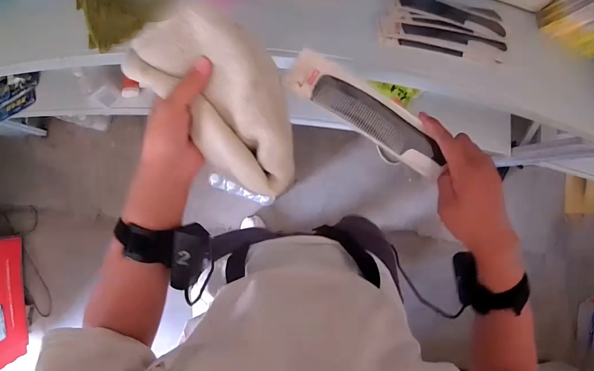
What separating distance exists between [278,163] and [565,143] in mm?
855

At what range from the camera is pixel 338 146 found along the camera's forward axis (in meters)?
1.335

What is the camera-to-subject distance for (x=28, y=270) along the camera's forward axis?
1.251 m

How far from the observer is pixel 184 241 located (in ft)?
1.120

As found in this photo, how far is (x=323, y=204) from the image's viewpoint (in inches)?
54.96

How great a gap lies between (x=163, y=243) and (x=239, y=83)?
0.176 meters

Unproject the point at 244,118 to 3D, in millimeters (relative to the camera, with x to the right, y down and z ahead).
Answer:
(-49, -63, 321)

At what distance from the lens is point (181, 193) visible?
0.355 meters

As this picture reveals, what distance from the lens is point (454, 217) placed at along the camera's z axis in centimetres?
34.6

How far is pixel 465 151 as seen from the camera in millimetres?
362

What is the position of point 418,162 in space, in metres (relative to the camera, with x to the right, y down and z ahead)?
(0.138, -0.028, 0.384)

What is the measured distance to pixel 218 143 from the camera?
0.337m

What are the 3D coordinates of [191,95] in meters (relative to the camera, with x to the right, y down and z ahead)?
(-0.101, -0.088, 0.322)

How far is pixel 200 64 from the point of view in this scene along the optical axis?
30.9 centimetres
